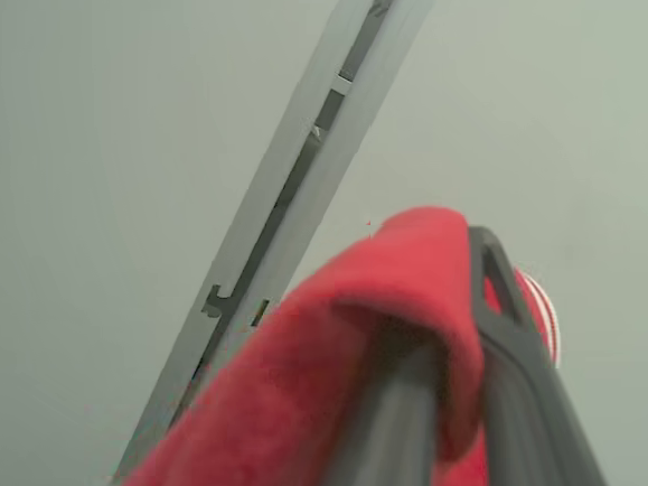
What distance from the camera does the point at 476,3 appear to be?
1.871 ft

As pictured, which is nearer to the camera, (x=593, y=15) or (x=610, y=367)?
(x=593, y=15)

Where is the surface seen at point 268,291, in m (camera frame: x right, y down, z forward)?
(-0.059, 0.055, 0.657)

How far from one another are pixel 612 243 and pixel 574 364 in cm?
20.6

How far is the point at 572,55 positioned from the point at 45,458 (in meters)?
0.758

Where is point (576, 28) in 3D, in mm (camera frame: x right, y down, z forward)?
(304, -260, 602)

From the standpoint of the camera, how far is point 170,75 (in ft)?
1.794

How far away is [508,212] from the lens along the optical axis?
68.4 centimetres

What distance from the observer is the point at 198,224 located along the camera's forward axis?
0.614m

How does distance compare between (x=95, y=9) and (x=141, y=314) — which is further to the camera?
(x=141, y=314)

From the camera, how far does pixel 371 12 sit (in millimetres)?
562

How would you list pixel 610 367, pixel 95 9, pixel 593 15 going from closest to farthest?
pixel 95 9
pixel 593 15
pixel 610 367

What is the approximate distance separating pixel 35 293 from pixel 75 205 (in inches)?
3.91

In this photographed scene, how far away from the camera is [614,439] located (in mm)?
914

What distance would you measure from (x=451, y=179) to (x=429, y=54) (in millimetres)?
153

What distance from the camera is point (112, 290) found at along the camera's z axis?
24.43 inches

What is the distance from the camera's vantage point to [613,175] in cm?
69.7

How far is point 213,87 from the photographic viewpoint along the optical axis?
1.835 ft

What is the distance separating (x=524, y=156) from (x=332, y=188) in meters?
0.247

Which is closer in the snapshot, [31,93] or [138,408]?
[31,93]

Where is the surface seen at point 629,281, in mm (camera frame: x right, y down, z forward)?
(469, 64, 779)

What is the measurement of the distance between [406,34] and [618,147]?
34.5cm

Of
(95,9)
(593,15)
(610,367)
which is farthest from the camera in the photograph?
(610,367)
